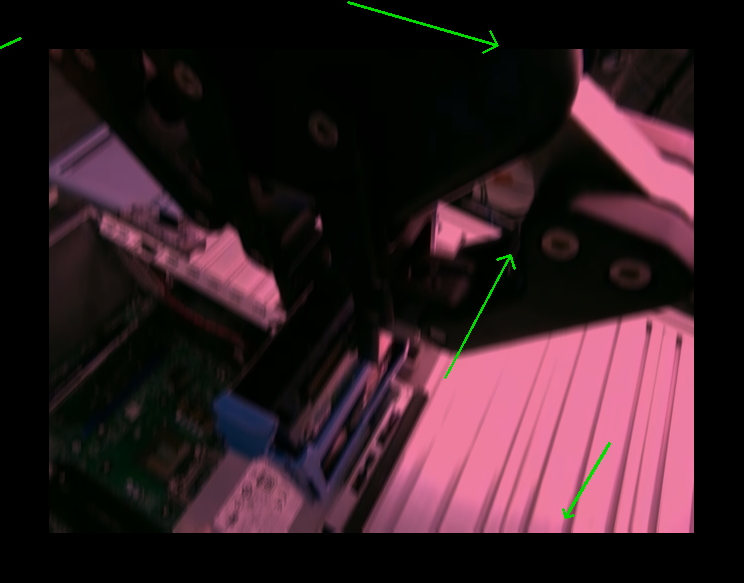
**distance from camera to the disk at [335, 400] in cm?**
16.0 cm.

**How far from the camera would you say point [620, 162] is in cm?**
6.4 cm.

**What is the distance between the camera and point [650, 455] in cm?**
44.2 cm.

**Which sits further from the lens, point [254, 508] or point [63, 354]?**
Point [63, 354].

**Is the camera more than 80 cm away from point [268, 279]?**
No.

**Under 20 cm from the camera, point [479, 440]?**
No.

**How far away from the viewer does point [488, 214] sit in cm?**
145.2 cm.

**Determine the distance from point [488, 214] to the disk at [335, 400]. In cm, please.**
140.5 cm.

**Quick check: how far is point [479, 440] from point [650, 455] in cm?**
19.6 cm.

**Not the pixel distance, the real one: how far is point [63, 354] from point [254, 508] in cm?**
31.7 cm.

